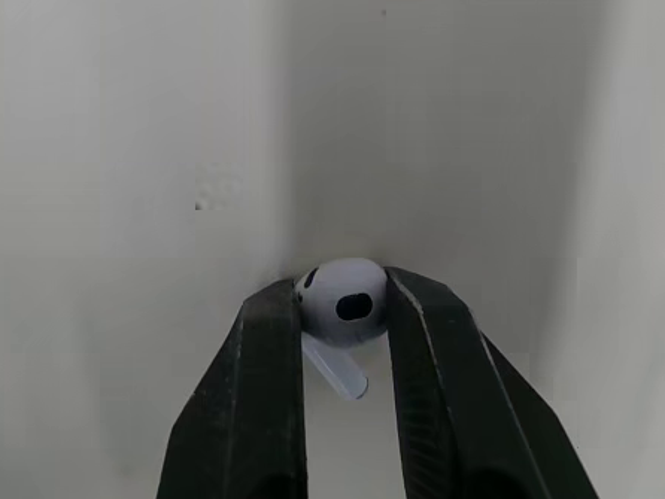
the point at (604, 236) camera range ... 10.7 cm
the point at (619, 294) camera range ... 11.3 cm
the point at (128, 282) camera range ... 9.4 cm
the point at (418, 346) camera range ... 7.8 cm
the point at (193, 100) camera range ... 8.4 cm
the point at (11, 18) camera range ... 7.5 cm
